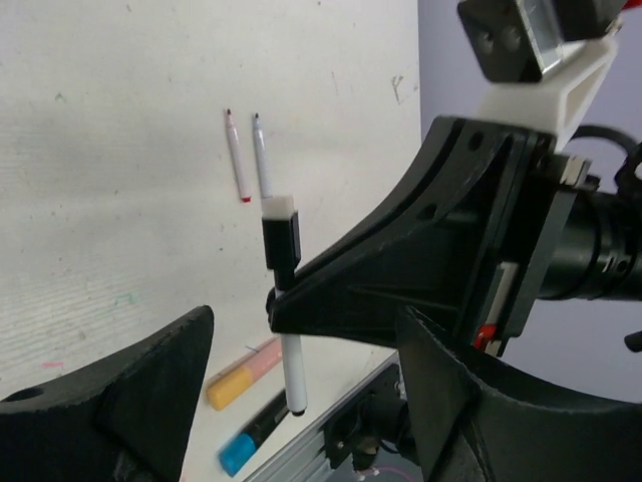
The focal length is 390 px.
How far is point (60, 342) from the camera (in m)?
0.268
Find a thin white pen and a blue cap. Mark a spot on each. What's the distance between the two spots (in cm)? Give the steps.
Thin white pen: at (233, 136), depth ≈ 37.0 cm
Blue cap: at (239, 451), depth ≈ 38.7 cm
Offset across the image ≈ 30.9 cm
Depth offset = 38.7 − 37.0 = 1.7 cm
Distance = √(offset across the image² + depth offset²) = √(30.9² + 1.7²) = 30.9 cm
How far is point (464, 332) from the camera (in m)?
0.161
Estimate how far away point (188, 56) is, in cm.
33.0
